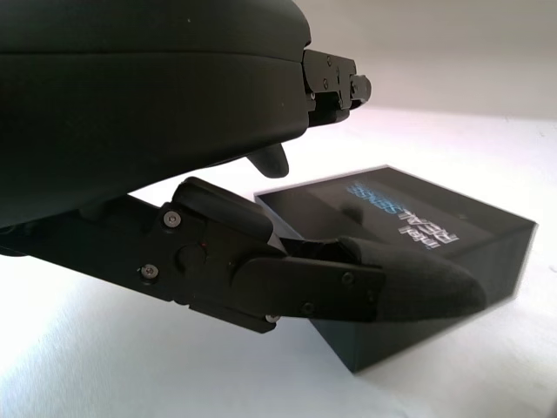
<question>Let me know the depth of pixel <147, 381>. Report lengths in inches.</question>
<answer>5.3 inches</answer>
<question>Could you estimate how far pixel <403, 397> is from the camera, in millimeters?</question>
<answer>127 millimeters</answer>
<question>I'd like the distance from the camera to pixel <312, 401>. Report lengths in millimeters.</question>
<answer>127 millimeters</answer>
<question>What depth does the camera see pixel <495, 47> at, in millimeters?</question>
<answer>396 millimeters</answer>
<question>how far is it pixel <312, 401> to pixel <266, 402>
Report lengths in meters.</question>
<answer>0.017 meters</answer>
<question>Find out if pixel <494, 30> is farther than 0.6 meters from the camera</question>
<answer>no</answer>
